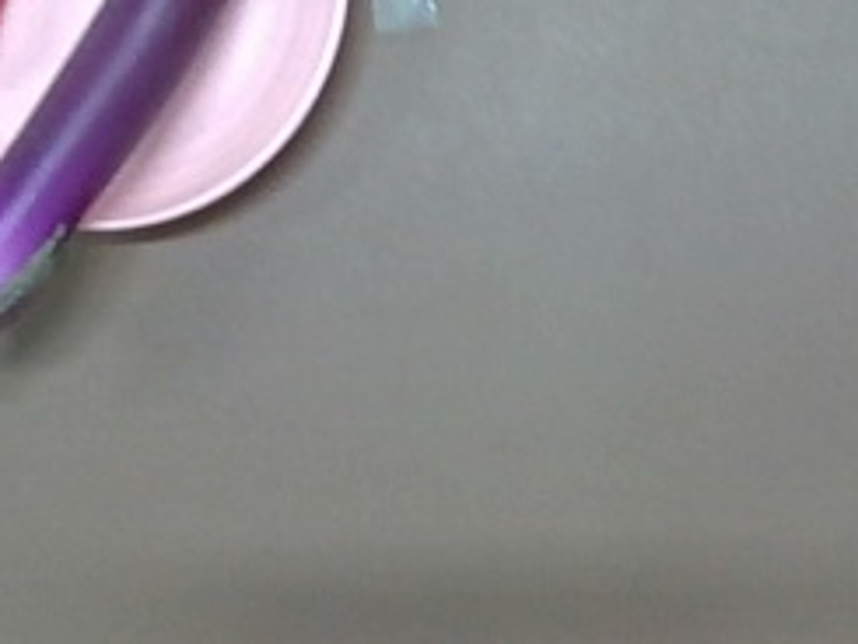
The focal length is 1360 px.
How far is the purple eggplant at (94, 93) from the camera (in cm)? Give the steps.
True span ~ 3.5 cm
Opposite edges: (61, 74), (148, 125)
Span in pixels = sqrt((148 - 61)**2 + (125 - 74)**2) = 101 px
Depth = focal length * true span / span in pixels = 1360 * 3.5 / 101 = 47.1 cm
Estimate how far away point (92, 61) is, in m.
0.484
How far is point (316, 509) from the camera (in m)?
0.554
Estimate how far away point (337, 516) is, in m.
0.554
